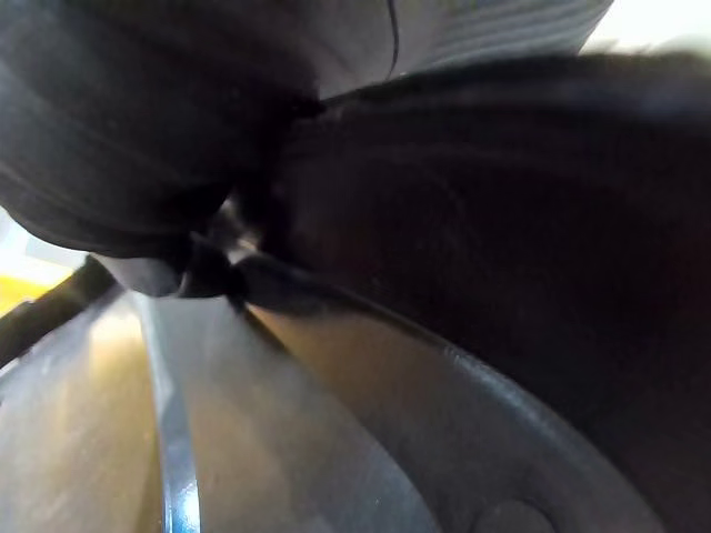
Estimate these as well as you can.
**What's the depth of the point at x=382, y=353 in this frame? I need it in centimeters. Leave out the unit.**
6.6

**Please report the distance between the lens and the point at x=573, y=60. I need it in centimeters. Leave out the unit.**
6.2

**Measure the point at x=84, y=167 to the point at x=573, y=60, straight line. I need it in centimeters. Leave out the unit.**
8.5

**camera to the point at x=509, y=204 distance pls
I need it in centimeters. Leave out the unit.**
6.4

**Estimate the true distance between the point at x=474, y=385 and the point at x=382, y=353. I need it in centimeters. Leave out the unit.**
1.8

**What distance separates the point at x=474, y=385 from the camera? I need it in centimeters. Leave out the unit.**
5.8

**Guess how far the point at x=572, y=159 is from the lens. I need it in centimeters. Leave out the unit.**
6.2

